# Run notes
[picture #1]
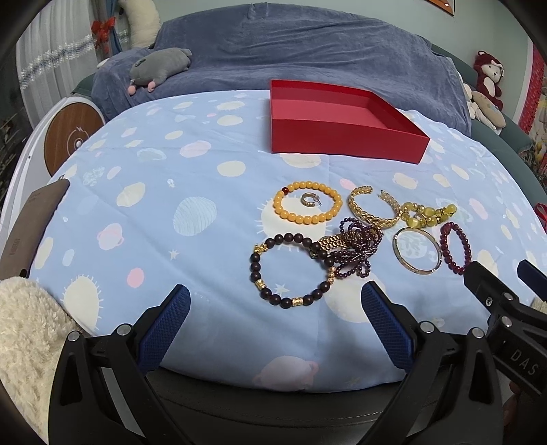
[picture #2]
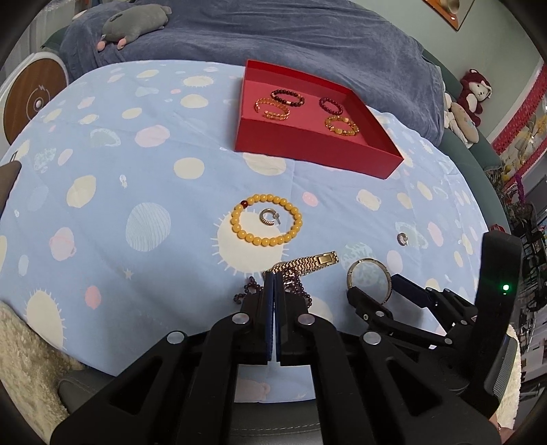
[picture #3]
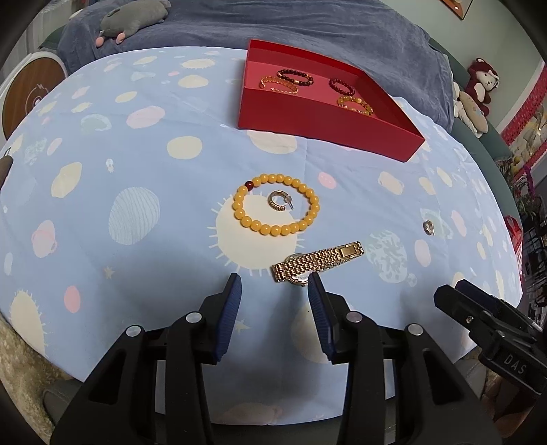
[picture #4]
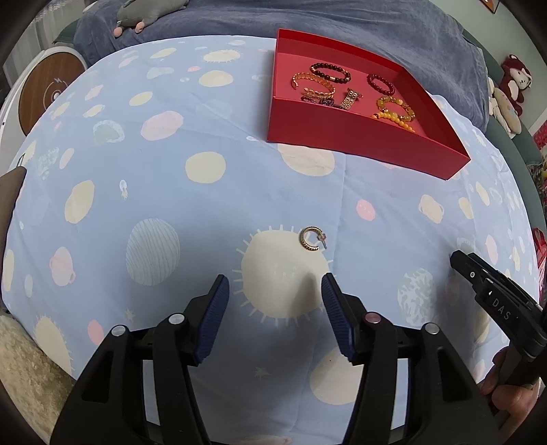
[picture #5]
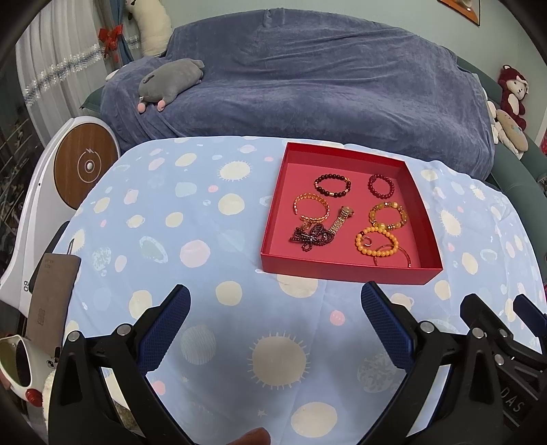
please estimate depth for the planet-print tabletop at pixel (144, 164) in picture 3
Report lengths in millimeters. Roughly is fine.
about 153 millimetres
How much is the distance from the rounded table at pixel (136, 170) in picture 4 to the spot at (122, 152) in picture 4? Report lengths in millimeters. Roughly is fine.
about 37 millimetres
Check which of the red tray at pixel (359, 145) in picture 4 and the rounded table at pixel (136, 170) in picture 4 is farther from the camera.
the red tray
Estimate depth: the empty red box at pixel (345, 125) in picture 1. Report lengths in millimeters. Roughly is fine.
about 231 millimetres
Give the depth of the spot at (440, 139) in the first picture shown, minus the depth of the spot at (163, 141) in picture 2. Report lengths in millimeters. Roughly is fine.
144 millimetres
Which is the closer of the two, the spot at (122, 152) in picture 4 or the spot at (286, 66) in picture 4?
the spot at (122, 152) in picture 4
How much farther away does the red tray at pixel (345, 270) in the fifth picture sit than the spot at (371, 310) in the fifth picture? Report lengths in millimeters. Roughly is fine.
about 140 millimetres
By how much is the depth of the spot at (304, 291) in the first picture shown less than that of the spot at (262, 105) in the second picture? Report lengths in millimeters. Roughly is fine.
162 millimetres
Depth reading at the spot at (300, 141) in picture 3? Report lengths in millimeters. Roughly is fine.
about 212 millimetres
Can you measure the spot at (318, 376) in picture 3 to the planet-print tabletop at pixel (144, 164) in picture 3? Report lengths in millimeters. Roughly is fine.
about 211 millimetres
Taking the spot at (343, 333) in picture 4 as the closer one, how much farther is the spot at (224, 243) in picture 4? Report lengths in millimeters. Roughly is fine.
about 66 millimetres
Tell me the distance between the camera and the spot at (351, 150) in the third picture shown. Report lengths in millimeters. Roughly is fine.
about 227 millimetres
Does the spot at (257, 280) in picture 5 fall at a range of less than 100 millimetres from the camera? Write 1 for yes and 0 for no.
0
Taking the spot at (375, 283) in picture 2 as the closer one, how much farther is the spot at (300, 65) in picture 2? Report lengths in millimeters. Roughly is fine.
about 520 millimetres
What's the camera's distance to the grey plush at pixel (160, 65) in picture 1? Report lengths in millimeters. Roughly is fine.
about 772 millimetres
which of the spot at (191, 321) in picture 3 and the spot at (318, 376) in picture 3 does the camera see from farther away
the spot at (318, 376) in picture 3
